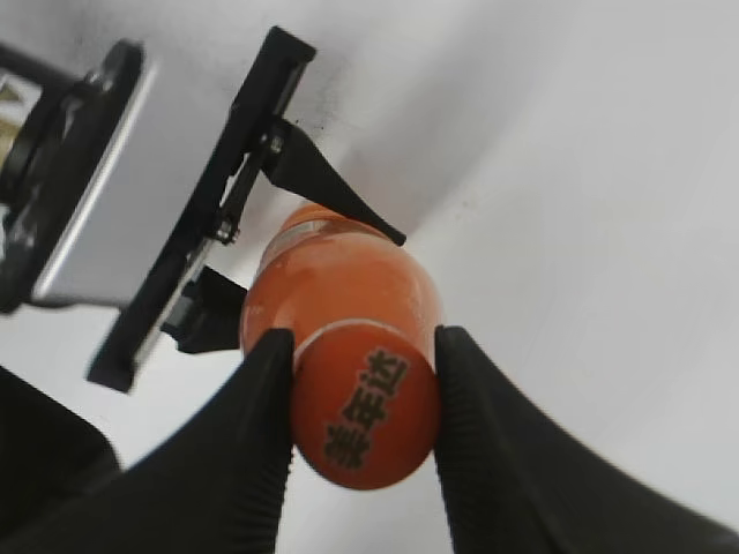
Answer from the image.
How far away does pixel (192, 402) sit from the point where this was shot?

~13.8 inches.

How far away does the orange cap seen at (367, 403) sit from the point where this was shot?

~3.9 inches.

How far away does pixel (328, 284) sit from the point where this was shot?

~5.1 inches.

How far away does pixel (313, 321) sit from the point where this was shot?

~4.7 inches.

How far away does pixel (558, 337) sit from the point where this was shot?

~14.2 inches.

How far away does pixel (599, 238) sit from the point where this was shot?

~13.9 inches.

